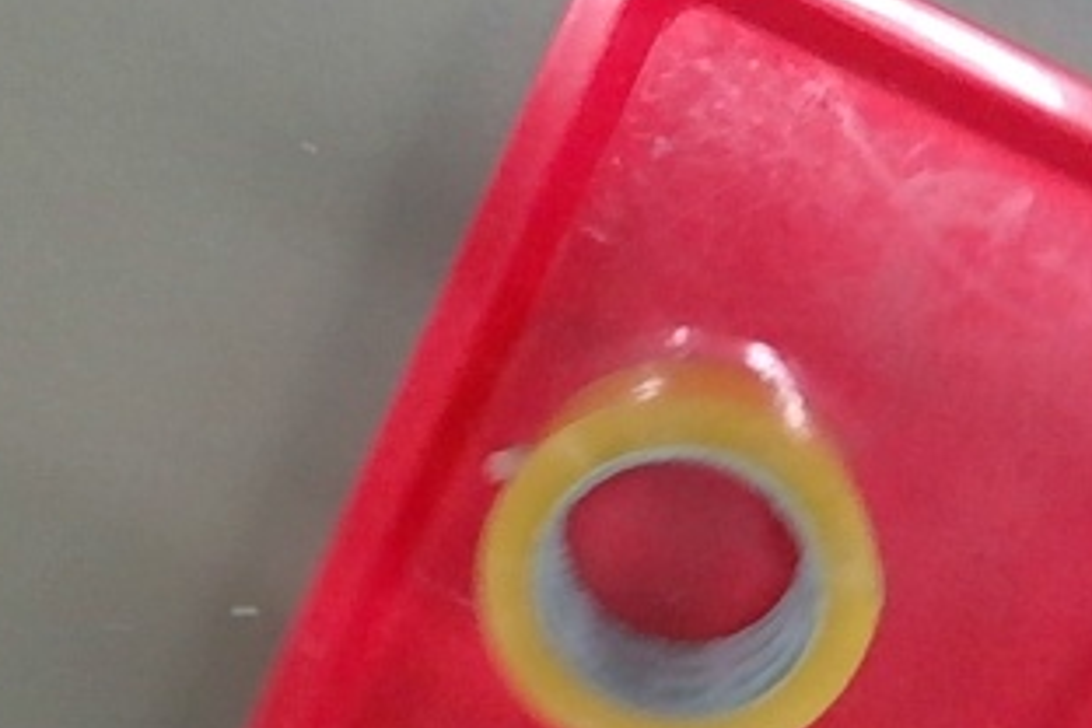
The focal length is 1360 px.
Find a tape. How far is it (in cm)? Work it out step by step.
Position in the image: (659, 705)
Opposite edges: (495, 661), (852, 482)
Span in the image = sqrt((852 - 495)**2 + (661 - 482)**2) = 399 px
Real span ~ 11.4 cm
Depth = focal length * real span / span in the image = 1360 * 11.4 / 399 = 38.9 cm
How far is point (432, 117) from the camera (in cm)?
40.5
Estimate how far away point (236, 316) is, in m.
0.428
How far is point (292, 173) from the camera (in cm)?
41.4
